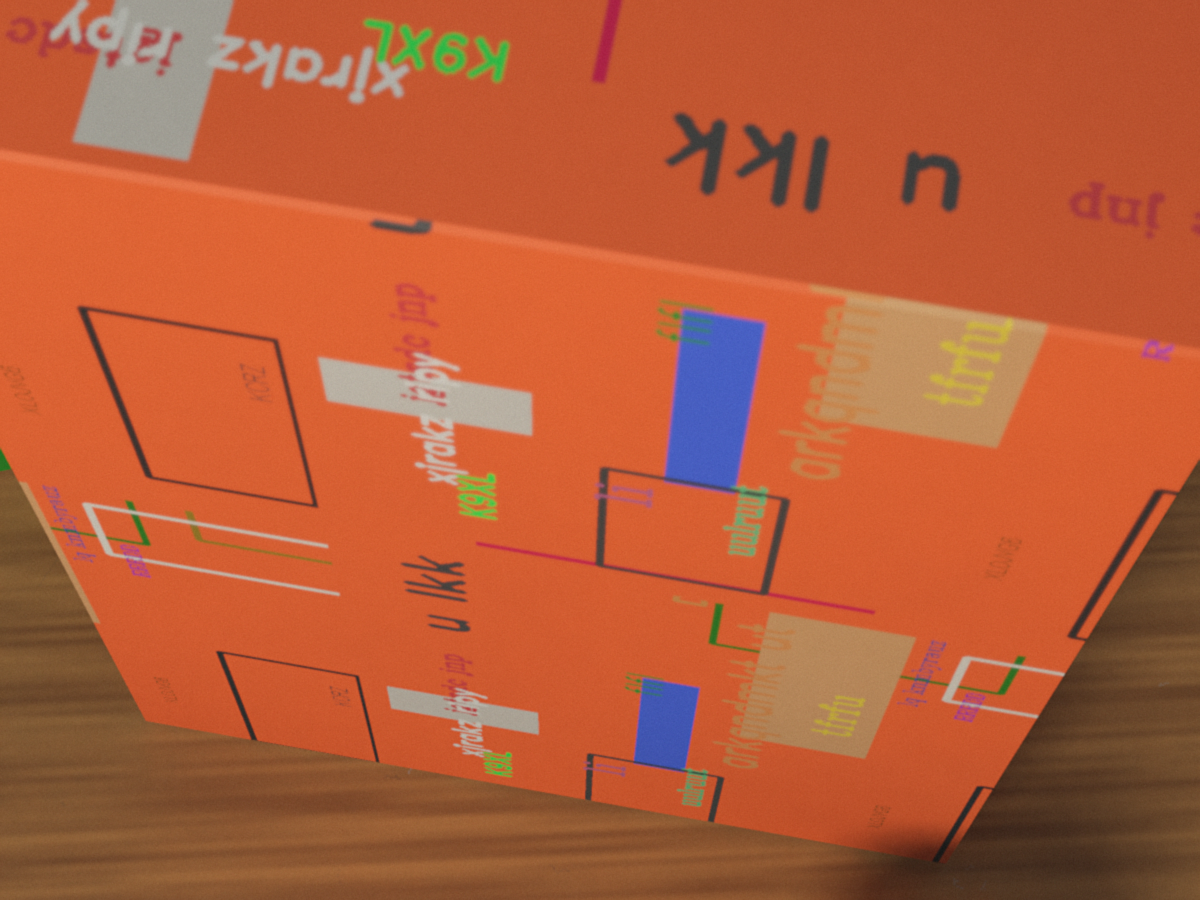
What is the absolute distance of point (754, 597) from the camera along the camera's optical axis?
0.35m

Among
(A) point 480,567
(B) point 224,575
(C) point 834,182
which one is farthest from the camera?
(B) point 224,575

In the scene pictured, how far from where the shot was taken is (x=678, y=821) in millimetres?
462

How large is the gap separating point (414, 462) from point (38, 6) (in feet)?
0.27

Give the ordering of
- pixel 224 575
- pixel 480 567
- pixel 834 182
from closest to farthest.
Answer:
pixel 834 182, pixel 480 567, pixel 224 575

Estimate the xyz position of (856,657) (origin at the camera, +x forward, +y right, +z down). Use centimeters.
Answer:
(36.2, 3.8, 3.1)

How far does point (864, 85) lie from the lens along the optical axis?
0.880 feet

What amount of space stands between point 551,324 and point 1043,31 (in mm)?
64

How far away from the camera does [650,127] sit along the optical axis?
0.27 m

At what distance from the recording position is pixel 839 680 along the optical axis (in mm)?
373

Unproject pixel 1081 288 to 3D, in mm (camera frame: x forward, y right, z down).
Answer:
(259, 51, -17)

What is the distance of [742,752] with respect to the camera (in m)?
0.42

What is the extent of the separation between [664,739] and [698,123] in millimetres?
174

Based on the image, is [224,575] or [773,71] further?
[224,575]

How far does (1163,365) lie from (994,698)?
0.12m

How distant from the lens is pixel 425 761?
45.8 cm

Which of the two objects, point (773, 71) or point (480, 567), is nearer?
point (773, 71)

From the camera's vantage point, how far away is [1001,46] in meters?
0.27

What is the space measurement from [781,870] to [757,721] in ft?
0.23

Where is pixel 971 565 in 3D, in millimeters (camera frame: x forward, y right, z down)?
(320, 49, 15)

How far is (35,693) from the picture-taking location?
0.47 meters

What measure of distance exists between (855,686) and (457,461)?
0.286 feet

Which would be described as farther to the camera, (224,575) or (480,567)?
(224,575)
